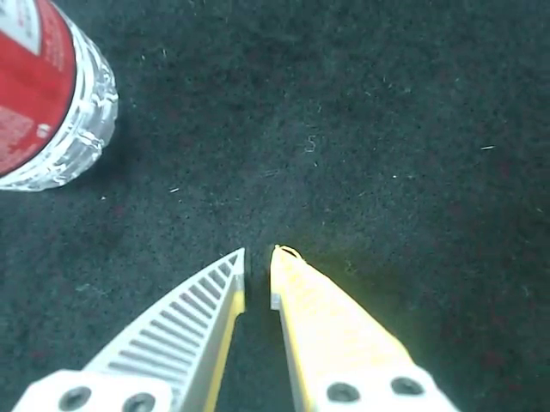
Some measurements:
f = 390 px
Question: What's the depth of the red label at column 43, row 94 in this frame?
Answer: 100mm.

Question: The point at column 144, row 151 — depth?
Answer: 143mm.

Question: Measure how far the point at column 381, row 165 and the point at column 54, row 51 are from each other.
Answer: 106mm.

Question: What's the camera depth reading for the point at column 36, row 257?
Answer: 142mm.

